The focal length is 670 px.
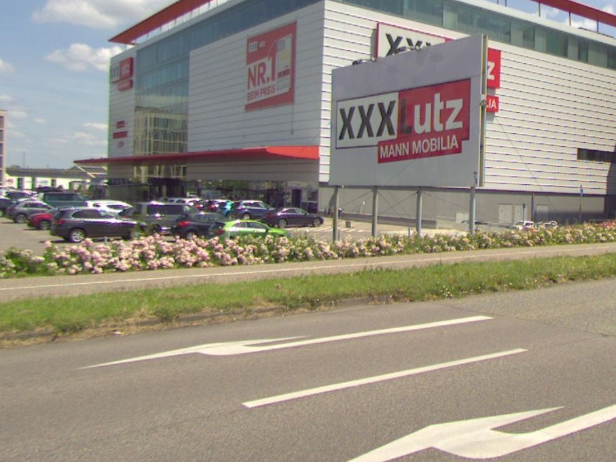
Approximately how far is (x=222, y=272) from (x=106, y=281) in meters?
2.04

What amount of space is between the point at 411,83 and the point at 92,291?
13.9 meters

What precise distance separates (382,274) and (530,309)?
117 inches

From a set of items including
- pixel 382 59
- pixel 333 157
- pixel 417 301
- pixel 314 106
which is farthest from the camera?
pixel 314 106

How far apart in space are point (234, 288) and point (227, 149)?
6103cm

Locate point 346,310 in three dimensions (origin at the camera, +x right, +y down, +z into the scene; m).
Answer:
(0.55, 1.04, 9.28)

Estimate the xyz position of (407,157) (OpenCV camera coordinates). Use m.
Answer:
(3.18, -2.24, 21.29)

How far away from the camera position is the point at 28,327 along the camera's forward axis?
7.79 metres

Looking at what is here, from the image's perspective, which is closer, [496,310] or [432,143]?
[496,310]

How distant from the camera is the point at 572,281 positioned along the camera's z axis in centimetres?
1194

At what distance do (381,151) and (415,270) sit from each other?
445 inches

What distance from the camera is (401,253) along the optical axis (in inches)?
649

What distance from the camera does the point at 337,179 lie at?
2491 cm

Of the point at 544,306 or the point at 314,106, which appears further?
the point at 314,106

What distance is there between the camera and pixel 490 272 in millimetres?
11795

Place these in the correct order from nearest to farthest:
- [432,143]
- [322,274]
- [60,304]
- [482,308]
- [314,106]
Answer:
[60,304]
[482,308]
[322,274]
[432,143]
[314,106]

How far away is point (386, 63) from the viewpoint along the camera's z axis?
22.2 meters

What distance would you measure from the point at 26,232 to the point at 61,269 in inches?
1281

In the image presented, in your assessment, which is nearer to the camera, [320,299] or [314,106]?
[320,299]

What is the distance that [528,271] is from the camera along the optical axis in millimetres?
12113

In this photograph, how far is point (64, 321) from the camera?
7958 mm

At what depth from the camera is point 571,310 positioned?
28.6ft

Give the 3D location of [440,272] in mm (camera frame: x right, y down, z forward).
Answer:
(2291, 692, 11475)
